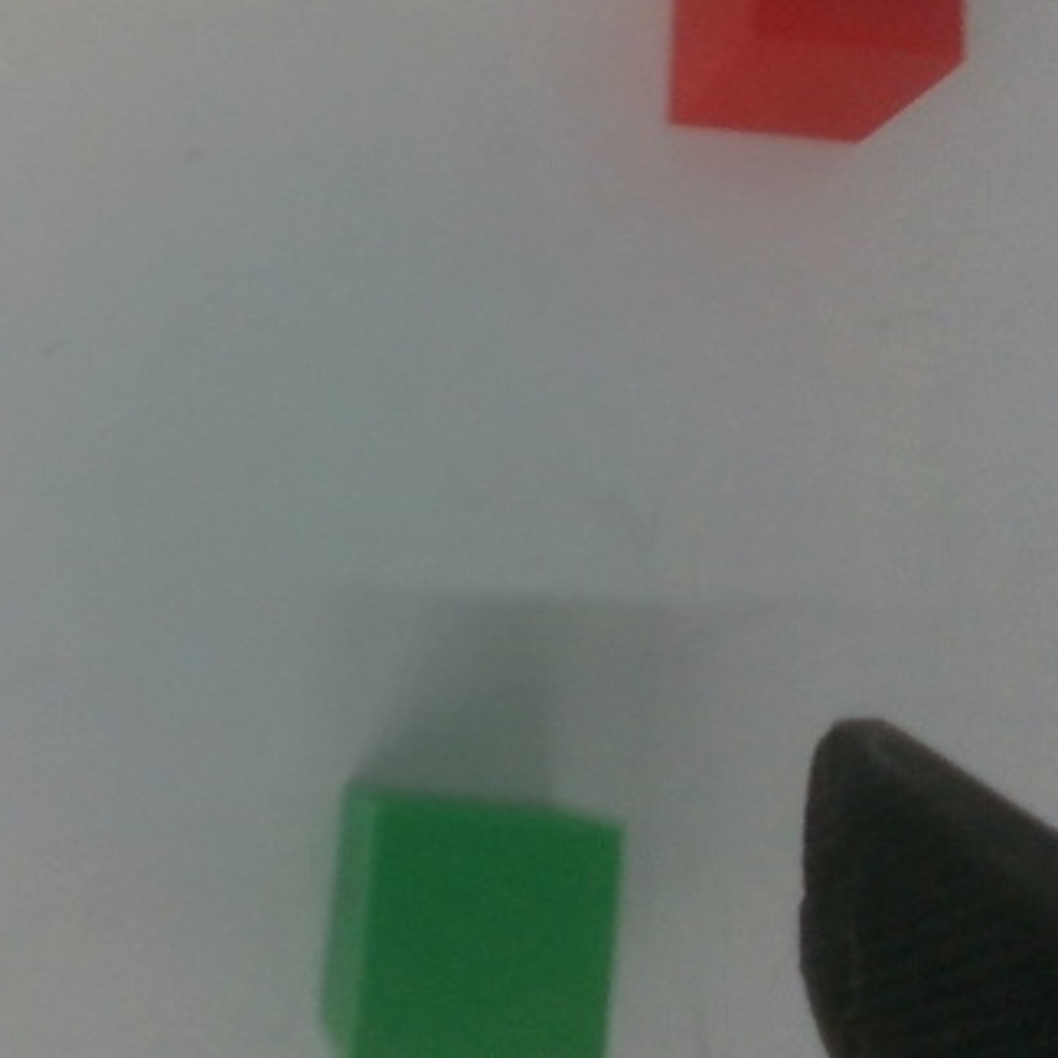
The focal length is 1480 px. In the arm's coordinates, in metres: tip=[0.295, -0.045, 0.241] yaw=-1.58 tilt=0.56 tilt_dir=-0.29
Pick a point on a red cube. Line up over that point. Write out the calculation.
Red cube: at (817, 8)
Spot straight below the gripper: (190, 779)
Gap right in the image ≈ 0.132 m
Gap up in the image ≈ 0.159 m
Image right, in the arm's axes = (cos(yaw), sin(yaw)) = (cos(-1.58), sin(-1.58)) = (-0.009, -1.000)
Image up, in the arm's axes = (-sin(yaw), cos(yaw)) = (1.000, -0.009)
Move = gap right × image right + gap up × image up = 0.132 × (-0.009, -1.000) + 0.159 × (1.000, -0.009) = (0.158, -0.133) m
Goal = tip + move = (0.295, -0.045) + (0.158, -0.133) = (0.453, -0.178) m
Distance to move = √(0.158² + (-0.133)²) = 0.207 m
Lined up already (within 0.02 m)? 0.207 ≥ 0.02, so no
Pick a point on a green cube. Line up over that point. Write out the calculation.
Green cube: at (475, 919)
Spot straight below the gripper: (190, 779)
Gap right in the image ≈ 0.052 m
Gap up in the image ≈ -0.028 m
Image right, in the arm's axes = (cos(yaw), sin(yaw)) = (cos(-1.58), sin(-1.58)) = (-0.009, -1.000)
Image up, in the arm's axes = (-sin(yaw), cos(yaw)) = (1.000, -0.009)
Move = gap right × image right + gap up × image up = 0.052 × (-0.009, -1.000) + (-0.028) × (1.000, -0.009) = (-0.028, -0.052) m
Goal = tip + move = (0.295, -0.045) + (-0.028, -0.052) = (0.267, -0.097) m
Distance to move = √((-0.028)² + (-0.052)²) = 0.059 m
Lined up already (within 0.02 m)? 0.059 ≥ 0.02, so no
